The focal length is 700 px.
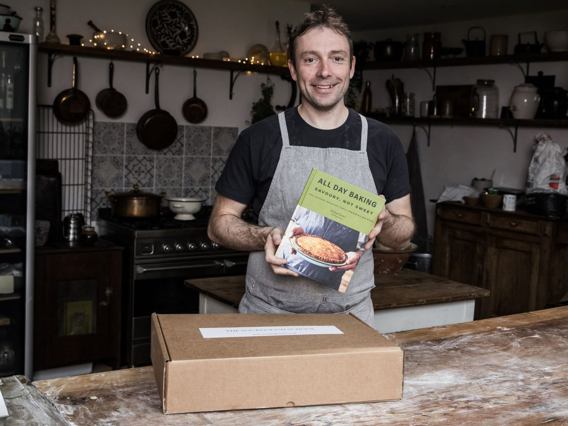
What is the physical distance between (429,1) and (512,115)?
108 cm

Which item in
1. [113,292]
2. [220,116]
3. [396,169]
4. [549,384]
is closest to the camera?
[549,384]

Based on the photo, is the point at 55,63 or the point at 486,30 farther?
the point at 486,30

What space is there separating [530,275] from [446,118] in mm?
1642

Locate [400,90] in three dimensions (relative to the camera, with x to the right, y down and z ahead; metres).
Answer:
(1.10, -1.15, 6.53)

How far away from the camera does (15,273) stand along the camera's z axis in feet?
12.7

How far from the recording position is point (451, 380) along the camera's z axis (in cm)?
156

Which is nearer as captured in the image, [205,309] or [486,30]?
[205,309]

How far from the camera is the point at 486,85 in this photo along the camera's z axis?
18.2 ft

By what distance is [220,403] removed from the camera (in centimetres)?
128

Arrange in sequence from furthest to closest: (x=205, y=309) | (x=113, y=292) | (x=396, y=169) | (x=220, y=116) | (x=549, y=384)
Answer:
1. (x=220, y=116)
2. (x=113, y=292)
3. (x=205, y=309)
4. (x=396, y=169)
5. (x=549, y=384)

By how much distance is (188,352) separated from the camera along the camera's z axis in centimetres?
125

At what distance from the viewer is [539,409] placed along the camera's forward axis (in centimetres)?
139

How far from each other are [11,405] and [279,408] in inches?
18.9

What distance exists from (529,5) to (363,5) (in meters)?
1.27

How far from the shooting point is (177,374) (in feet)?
4.05

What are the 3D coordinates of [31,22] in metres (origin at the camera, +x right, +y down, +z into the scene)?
(-1.56, -1.18, 4.44)

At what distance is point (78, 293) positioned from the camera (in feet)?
13.6

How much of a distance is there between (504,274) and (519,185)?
94 centimetres

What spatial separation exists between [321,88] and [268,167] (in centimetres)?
26

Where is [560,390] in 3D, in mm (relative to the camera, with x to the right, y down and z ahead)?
(612, 394, 1506)

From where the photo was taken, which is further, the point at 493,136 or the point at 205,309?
the point at 493,136

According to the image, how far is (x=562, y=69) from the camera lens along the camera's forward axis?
5.21 m
